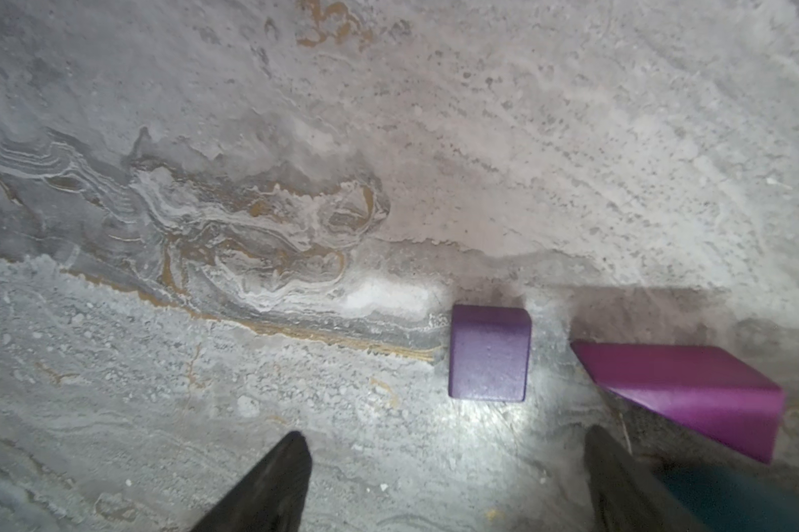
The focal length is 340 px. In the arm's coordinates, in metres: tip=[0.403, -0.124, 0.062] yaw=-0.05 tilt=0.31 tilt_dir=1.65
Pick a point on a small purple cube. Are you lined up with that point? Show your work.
Small purple cube: at (489, 354)
Where the gripper would land: (450, 383)
Offset right in the image ≈ 0.014 m
Offset up in the image ≈ 0.011 m
Image right, in the arm's axes = (cos(yaw), sin(yaw)) = (cos(-0.05), sin(-0.05)) = (0.999, -0.050)
Image up, in the arm's axes = (-sin(yaw), cos(yaw)) = (0.050, 0.999)
Move = offset right * image right + offset up * image up = 0.014 * (0.999, -0.050) + 0.011 * (0.050, 0.999) = (0.015, 0.010) m
Goal = tip + move = (0.403, -0.124) + (0.015, 0.010) = (0.418, -0.114) m
Length of the move = sqrt(0.015^2 + 0.010^2) = 0.018 m
Lined up (within 0.02 m)? 0.018 < 0.02, so yes
